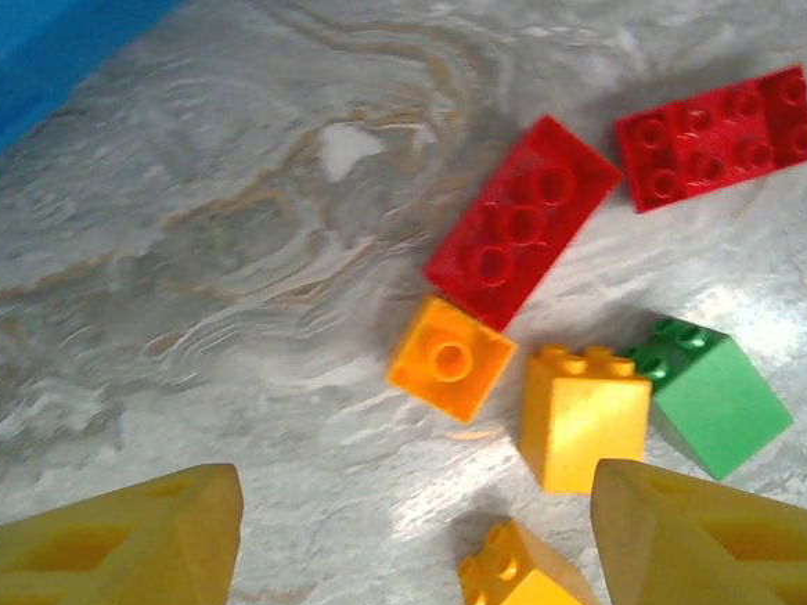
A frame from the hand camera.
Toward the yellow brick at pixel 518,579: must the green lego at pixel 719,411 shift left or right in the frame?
Left
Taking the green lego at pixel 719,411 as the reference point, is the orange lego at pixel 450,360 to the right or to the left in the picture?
Left
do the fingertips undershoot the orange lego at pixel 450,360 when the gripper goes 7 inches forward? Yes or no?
No
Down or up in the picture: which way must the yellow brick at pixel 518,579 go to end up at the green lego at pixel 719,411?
Up
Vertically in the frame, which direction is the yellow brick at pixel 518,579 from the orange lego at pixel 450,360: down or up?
Down
